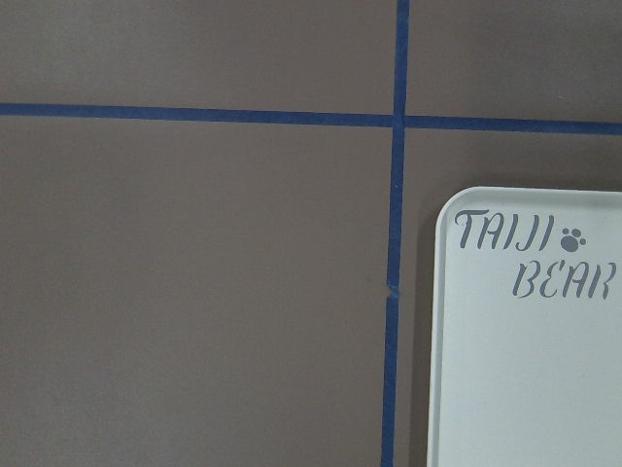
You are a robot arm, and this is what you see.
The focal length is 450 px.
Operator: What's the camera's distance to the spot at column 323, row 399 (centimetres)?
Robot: about 36.3 centimetres
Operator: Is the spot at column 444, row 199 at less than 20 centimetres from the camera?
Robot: no
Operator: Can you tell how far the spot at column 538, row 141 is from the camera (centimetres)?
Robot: about 35.9 centimetres
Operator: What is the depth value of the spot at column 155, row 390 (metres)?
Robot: about 0.365 metres
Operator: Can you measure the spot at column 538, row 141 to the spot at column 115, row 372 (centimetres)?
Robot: about 38.7 centimetres
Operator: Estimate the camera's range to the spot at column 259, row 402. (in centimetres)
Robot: about 36.4 centimetres
